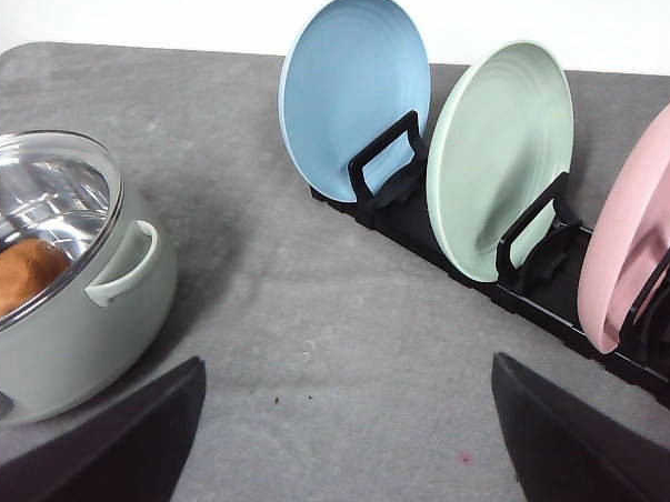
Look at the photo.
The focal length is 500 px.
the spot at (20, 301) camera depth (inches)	16.6
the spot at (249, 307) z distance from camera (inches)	19.6
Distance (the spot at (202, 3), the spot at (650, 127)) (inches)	27.8
